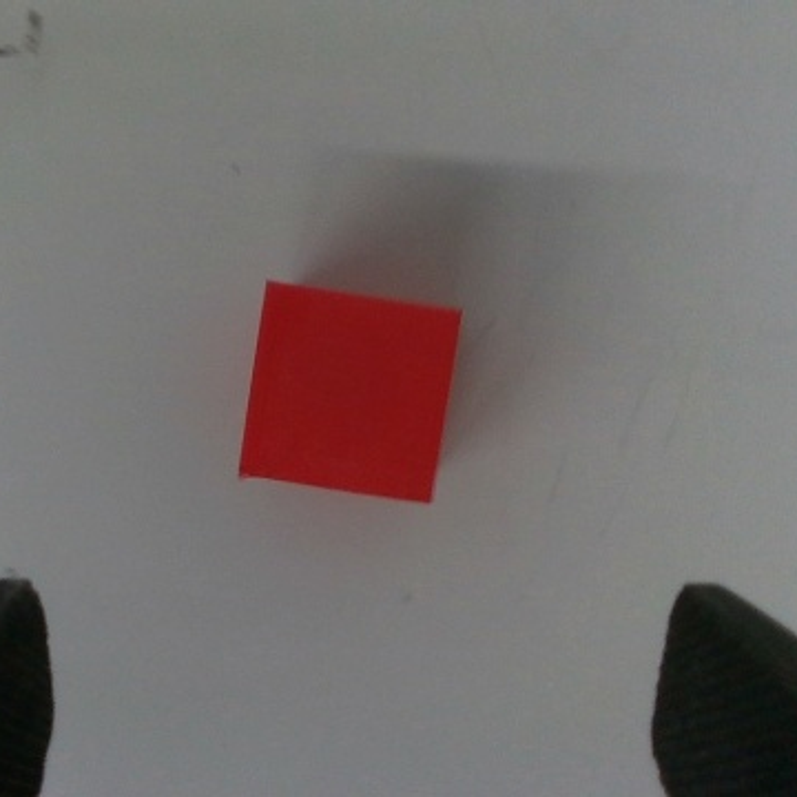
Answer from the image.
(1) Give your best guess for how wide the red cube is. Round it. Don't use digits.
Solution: Five centimetres
